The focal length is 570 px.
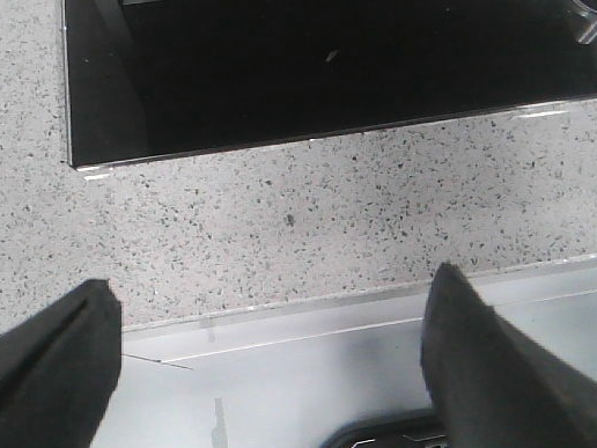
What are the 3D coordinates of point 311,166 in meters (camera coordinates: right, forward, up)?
(0.007, 0.299, 0.031)

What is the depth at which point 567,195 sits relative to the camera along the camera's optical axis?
29.9cm

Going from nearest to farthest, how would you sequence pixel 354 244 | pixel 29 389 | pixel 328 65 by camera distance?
pixel 29 389
pixel 354 244
pixel 328 65

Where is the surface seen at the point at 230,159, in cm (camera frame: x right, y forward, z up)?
(-3.6, 29.8, 3.4)

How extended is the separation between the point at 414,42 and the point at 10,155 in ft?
0.744

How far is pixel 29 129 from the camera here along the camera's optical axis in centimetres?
29.9

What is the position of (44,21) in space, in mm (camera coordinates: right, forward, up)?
(-145, 318, 116)

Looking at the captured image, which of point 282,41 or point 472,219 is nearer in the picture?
point 472,219

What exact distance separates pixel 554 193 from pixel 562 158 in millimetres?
21

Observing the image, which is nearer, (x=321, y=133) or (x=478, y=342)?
(x=478, y=342)

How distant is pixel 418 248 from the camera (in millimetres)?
289

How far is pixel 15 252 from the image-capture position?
0.923ft

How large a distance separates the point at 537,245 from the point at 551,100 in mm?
81

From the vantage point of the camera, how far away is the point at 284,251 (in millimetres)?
286

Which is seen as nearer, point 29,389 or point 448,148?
point 29,389

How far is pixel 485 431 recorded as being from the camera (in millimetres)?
93

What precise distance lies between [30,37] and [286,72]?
0.480ft

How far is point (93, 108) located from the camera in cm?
30.0

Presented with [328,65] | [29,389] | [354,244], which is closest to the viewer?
[29,389]

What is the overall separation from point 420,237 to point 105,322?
0.211m

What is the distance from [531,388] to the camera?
82 millimetres

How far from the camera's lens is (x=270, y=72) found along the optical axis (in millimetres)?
308

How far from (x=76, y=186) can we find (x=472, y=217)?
20.5 centimetres
